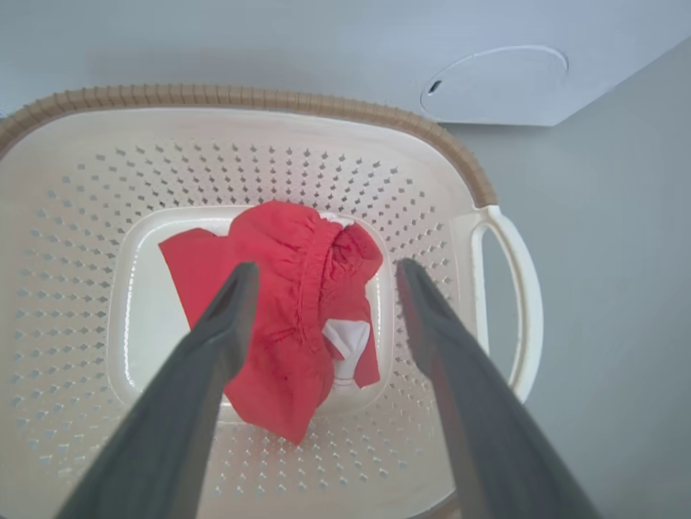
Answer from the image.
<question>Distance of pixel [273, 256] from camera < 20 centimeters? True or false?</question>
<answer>False.</answer>
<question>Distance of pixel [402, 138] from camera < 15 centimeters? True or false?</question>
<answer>False.</answer>
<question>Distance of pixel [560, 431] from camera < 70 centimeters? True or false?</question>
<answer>True.</answer>
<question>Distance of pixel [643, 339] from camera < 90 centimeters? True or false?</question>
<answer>True.</answer>
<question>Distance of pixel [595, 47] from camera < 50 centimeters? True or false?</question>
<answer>True.</answer>
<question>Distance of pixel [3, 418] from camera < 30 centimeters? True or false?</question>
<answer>True.</answer>
